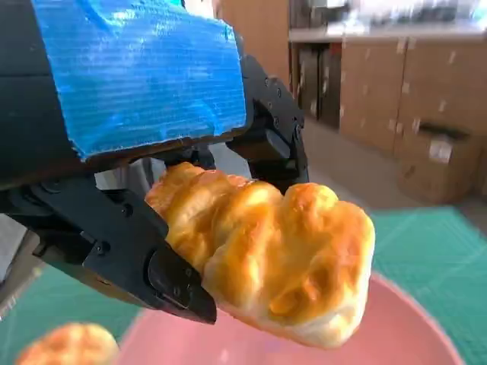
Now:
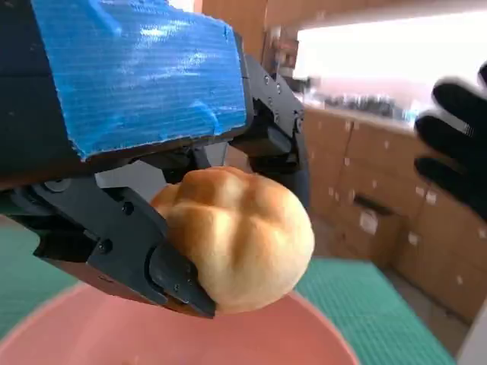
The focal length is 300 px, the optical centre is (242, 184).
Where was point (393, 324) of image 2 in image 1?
[484, 274]
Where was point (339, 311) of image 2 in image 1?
[418, 267]
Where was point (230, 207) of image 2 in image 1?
moved
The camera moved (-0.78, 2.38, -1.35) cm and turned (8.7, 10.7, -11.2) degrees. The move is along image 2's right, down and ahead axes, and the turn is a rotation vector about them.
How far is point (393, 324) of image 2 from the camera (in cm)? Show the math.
Same point in image 1: (484, 274)
Lens distortion: small
Corrected for the turn = (484, 274) rotated by (-8.7, -10.7, 11.2) degrees = (391, 351)
Disparity in y = 351 - 324 = 27 px
Pixels from centre = 351 - 184 = 167 px
Depth = (focal length · move down - pixels from centre · move ahead) / disparity = (300 · 2.38 - 167 · (-1.35)) / 27 = (714 - (-225.45)) / 27 = 939.45 / 27 = 34.8 cm
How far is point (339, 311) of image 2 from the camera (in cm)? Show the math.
Same point in image 1: (418, 267)
Lens distortion: small
Corrected for the turn = (418, 267) rotated by (-8.7, -10.7, 11.2) degrees = (335, 337)
Disparity in y = 337 - 311 = 26 px
Pixels from centre = 337 - 184 = 153 px
Depth = (focal length · move down - pixels from centre · move ahead) / disparity = (300 · 2.38 - 153 · (-1.35)) / 26 = (714 - (-206.55)) / 26 = 920.55 / 26 = 35.4 cm
